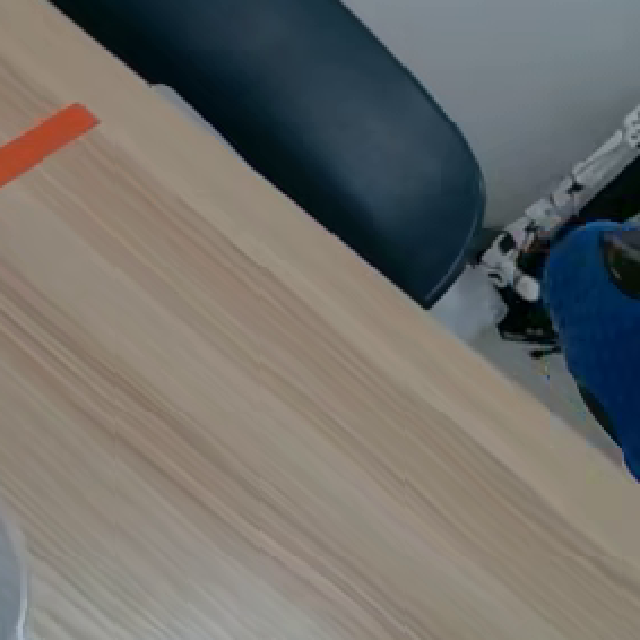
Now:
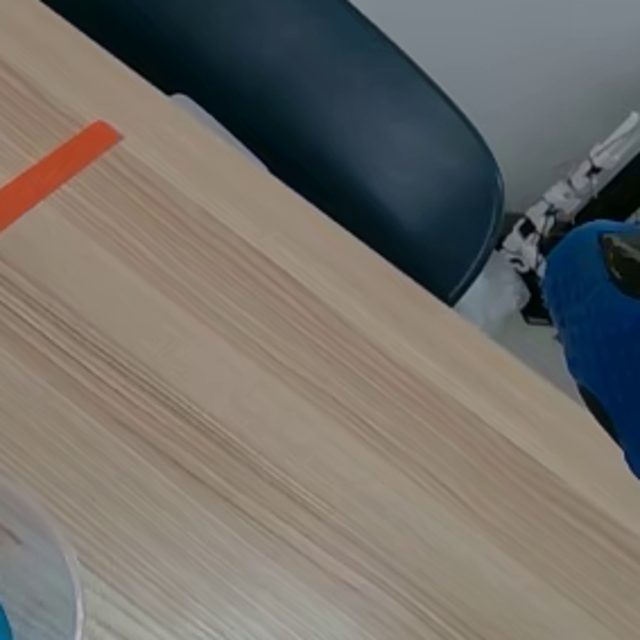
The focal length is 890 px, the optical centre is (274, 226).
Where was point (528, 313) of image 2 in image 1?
[504, 328]
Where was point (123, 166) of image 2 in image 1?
[98, 150]
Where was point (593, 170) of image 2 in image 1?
[575, 188]
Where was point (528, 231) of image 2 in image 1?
[508, 247]
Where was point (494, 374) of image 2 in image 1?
[468, 379]
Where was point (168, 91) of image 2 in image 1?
[151, 80]
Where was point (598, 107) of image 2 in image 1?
[581, 125]
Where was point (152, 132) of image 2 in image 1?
[131, 119]
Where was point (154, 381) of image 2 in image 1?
[120, 369]
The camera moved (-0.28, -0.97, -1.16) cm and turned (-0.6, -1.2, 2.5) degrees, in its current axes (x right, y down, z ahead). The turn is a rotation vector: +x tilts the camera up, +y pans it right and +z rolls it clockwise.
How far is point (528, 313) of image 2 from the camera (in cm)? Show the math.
In image 1: (504, 328)
Lens distortion: small
With the camera's turn undone = (504, 328) rotated by (0.6, 1.2, -2.5) degrees = (528, 309)
Parallax in y = 309 - 313 = -4 px, too small to triangulate
Depth ≈ 181.3 cm
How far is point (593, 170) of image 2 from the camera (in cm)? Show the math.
In image 1: (575, 188)
Lens distortion: small
With the camera's turn undone = (575, 188) rotated by (0.6, 1.2, -2.5) degrees = (594, 165)
Parallax in y = 165 - 170 = -5 px, too small to triangulate
Depth ≈ 177.5 cm
